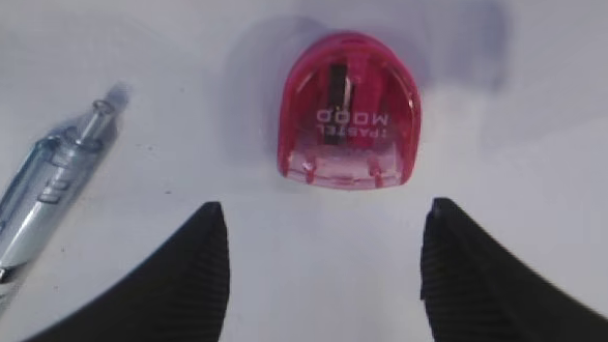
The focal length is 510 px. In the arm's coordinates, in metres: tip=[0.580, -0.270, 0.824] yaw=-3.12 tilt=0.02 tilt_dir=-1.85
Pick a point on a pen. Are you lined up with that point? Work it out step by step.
Pen: at (59, 164)
Going straight down, the gripper lands at: (320, 186)
Gap right in the picture ≈ -0.068 m
Gap up in the picture ≈ 0.004 m
Picture right, in the arm's axes = (cos(yaw), sin(yaw)) = (cos(-3.12), sin(-3.12)) = (-1.000, -0.022)
Picture up, in the arm's axes = (-sin(yaw), cos(yaw)) = (0.022, -1.000)
Move = gap right × picture right + gap up × picture up = -0.068 × (-1.000, -0.022) + 0.004 × (0.022, -1.000) = (0.068, -0.003) m
Goal = tip + move = (0.580, -0.270) + (0.068, -0.003) = (0.648, -0.273) m
Length of the move = √(0.068² + (-0.003)²) = 0.068 m
Lined up (within 0.02 m)? 0.068 ≥ 0.02, so no
